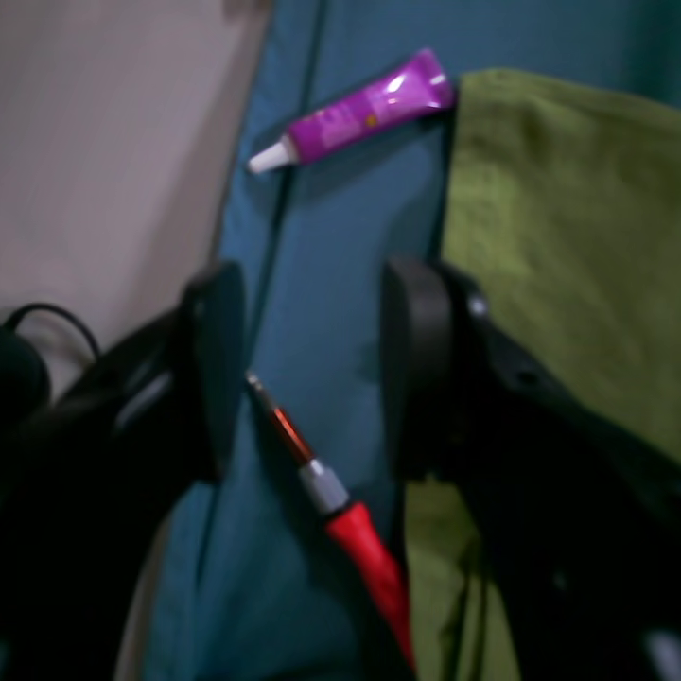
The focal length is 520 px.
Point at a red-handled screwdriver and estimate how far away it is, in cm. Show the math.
Location: (346, 516)
Endpoints: (259, 380), (409, 620)
Span in pixels = sqrt((409 - 259)^2 + (620 - 380)^2) = 283 px
Actual span: about 10.2 cm
Depth = focal length * actual span / span in pixels = 520 * 10.2 / 283 = 18.7 cm
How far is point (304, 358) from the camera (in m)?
0.20
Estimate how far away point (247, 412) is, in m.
0.20
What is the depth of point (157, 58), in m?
0.22
